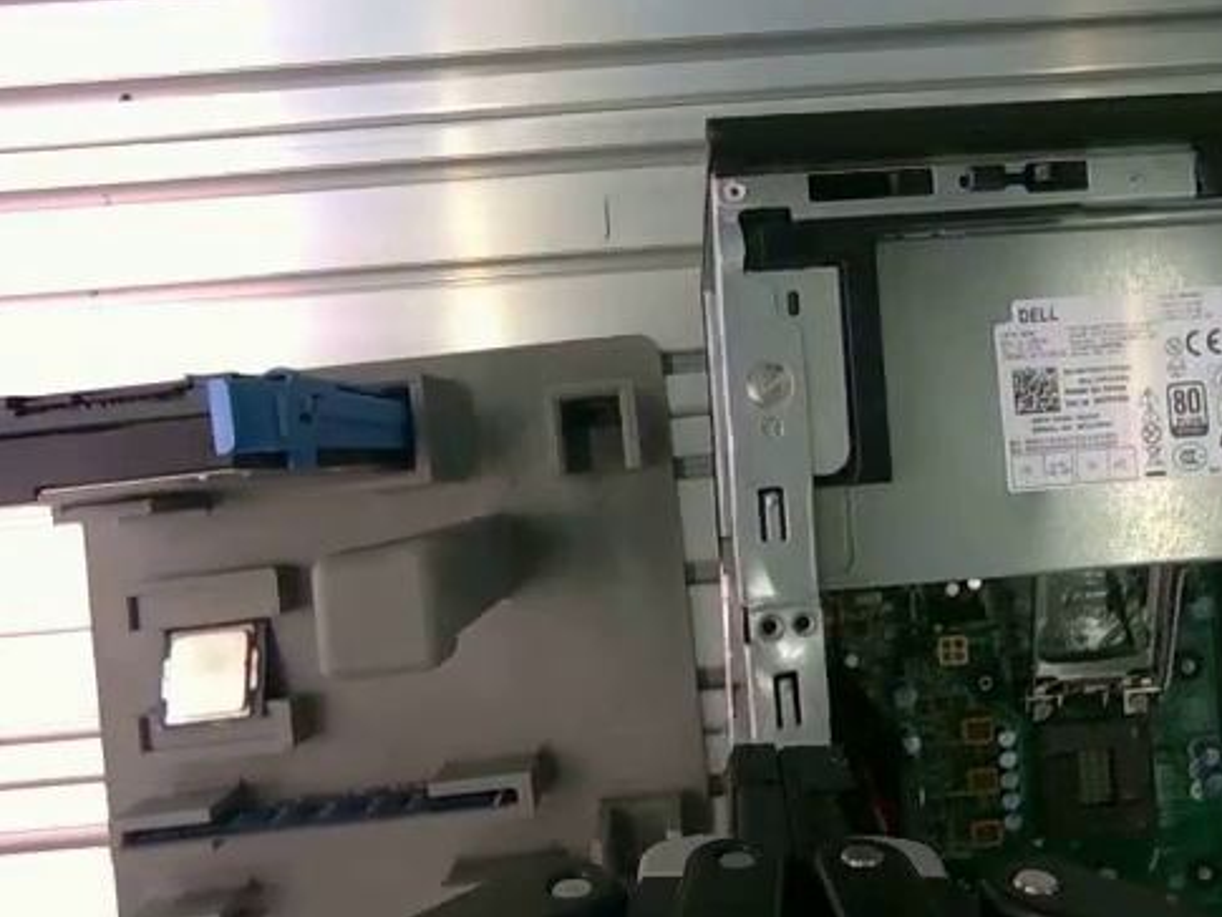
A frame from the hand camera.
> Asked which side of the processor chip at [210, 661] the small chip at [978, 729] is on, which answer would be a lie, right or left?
Left.
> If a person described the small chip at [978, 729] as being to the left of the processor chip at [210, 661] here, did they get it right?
No.
